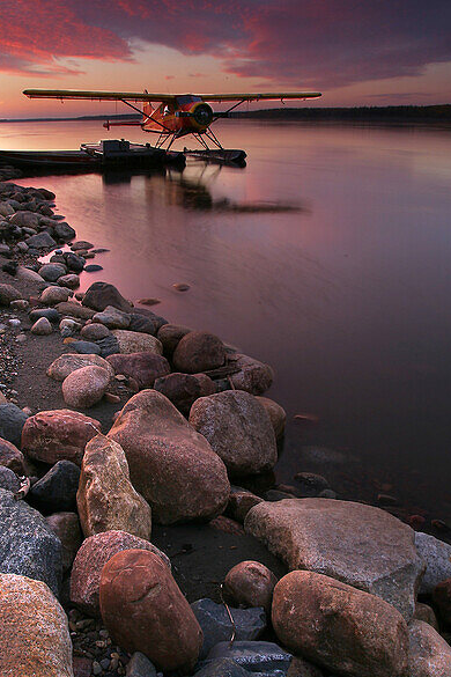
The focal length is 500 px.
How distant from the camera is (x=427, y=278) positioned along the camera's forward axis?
13.4 meters

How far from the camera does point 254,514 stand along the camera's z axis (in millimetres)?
4004

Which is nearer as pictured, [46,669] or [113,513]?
[46,669]

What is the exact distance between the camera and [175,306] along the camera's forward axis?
1130 centimetres

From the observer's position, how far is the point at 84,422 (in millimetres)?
4163

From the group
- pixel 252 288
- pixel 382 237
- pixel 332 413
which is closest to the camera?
pixel 332 413

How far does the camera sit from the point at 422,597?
12.7 ft

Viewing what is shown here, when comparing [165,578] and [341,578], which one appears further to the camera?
[341,578]

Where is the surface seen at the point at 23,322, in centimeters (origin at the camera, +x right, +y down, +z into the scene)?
(-311, -25, 744)

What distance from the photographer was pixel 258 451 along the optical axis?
511 centimetres

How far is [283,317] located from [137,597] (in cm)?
857

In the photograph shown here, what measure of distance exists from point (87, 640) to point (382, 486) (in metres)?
3.76

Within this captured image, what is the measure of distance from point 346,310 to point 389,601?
8252mm

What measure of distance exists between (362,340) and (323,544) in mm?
6460

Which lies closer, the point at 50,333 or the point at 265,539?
the point at 265,539

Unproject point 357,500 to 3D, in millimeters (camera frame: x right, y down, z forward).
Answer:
(1310, 1642, 5219)

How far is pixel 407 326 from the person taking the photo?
33.8 ft

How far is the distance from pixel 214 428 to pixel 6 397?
2275 millimetres

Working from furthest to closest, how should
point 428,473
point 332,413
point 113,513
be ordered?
point 332,413, point 428,473, point 113,513

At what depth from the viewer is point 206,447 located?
14.5 feet

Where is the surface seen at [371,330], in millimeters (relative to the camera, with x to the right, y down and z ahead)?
(2774, -148, 10099)

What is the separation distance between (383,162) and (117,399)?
1585 inches

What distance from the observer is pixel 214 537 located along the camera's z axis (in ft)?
12.8
